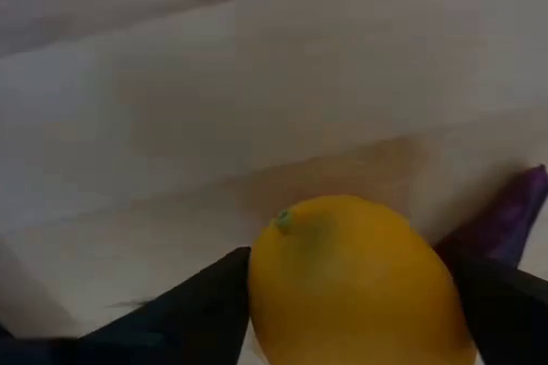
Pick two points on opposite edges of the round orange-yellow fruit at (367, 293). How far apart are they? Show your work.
True size ≈ 5.5 cm
Edges: (249, 293), (457, 293)
Apparent size = 457 - 249 = 208 px
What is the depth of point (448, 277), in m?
0.10
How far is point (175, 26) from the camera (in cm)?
8.7
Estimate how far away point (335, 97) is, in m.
0.10
